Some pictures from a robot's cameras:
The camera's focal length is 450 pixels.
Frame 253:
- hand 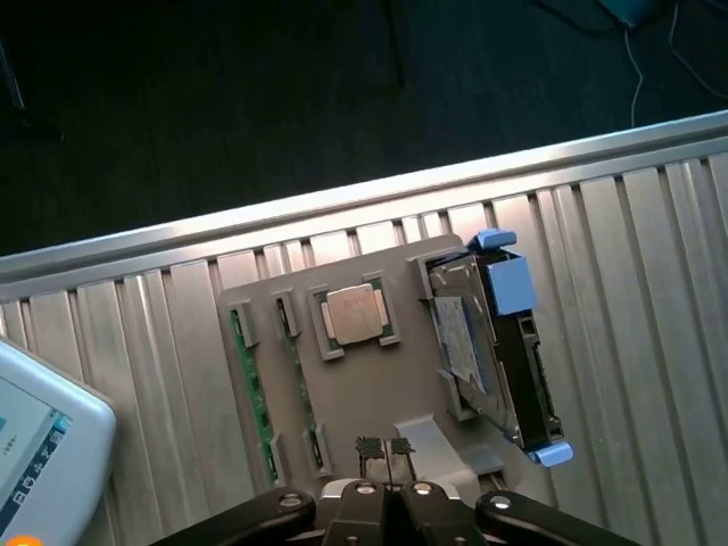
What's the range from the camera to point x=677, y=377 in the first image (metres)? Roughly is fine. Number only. 0.38
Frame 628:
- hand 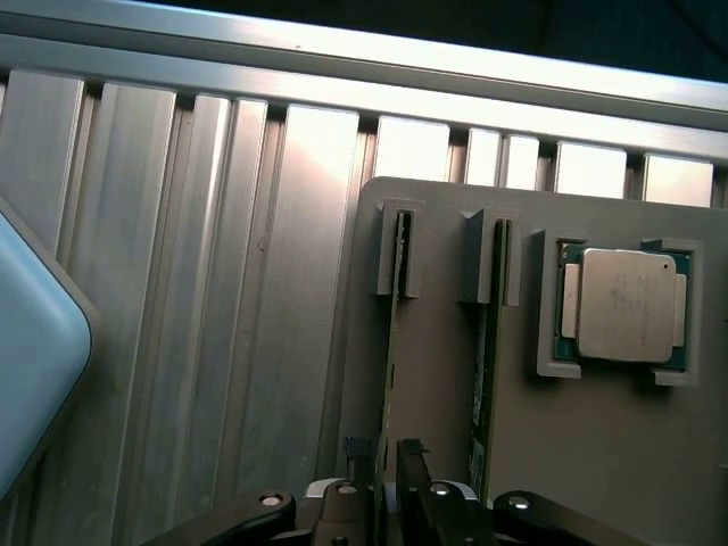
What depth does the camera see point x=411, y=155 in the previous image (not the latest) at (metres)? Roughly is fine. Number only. 1.24
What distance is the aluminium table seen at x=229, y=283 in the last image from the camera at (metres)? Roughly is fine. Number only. 0.19
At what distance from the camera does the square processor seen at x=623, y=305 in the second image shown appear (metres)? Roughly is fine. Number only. 0.17
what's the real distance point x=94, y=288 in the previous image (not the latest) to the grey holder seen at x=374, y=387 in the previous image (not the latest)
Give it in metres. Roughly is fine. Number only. 0.25
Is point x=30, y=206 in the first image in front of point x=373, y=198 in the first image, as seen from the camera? No
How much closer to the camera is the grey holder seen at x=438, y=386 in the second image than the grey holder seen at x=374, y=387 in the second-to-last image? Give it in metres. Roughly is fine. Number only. 0.18
